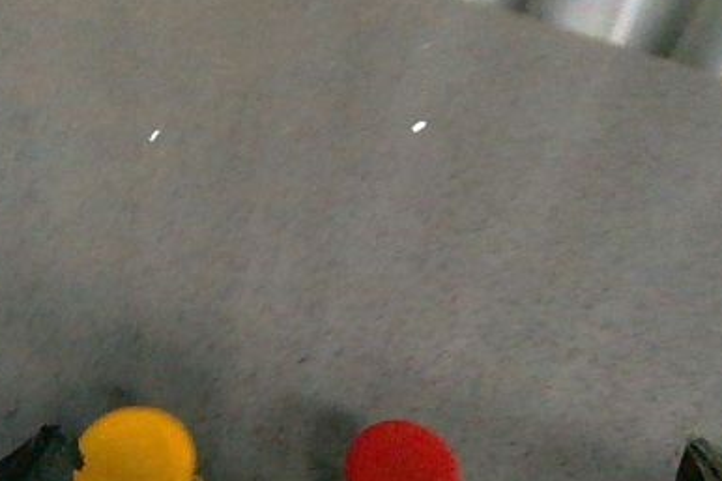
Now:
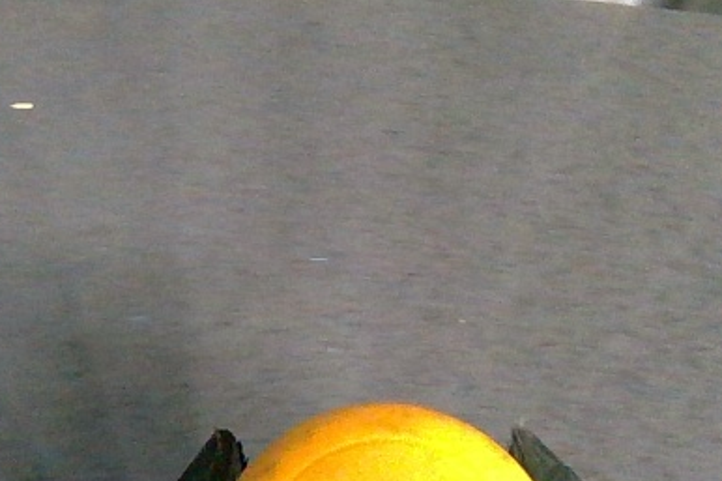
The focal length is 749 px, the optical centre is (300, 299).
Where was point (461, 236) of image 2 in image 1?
[644, 203]
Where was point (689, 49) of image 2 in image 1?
out of view
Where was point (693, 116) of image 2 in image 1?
out of view
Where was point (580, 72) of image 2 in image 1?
out of view
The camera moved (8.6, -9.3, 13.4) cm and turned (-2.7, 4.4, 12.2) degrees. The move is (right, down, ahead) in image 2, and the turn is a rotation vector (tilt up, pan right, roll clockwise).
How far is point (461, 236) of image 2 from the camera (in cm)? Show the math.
Same point in image 1: (644, 203)
Lens distortion: small
Without the rotation = (644, 203) rotated by (2.7, -4.4, -12.2) degrees = (549, 107)
Shift in y = 107 - 236 = -129 px
Pixels from centre = 107 - 299 = -192 px
Depth = (focal length * move down - pixels from centre * move ahead) / shift = (749 * (-9.3) - (-192) * 13.4) / (-129) = (-6965.7 - (-2572.8)) / (-129) = -4392.9 / (-129) = 34.1 cm
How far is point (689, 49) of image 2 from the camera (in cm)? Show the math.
Same point in image 1: out of view, so can't triangulate
Estimated depth: about 45.2 cm
